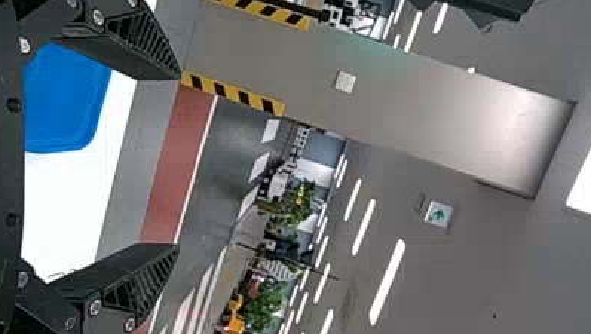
**the point at <259, 147> vs the point at <486, 270>, which is further away**
point at <259, 147>

**the point at <434, 39> vs the point at <486, 113>, which is further away**
point at <434, 39>

**the point at <159, 113> vs the point at <315, 158>, which is further away**
point at <315, 158>

**Estimate the true distance between the point at <315, 158> and the point at <259, 147>. Measure in m. Digits only.**
8.65

**What is the distance between the point at <382, 128> and the point at <159, 113>, measured point to point, in m? Digits only.**
1.56

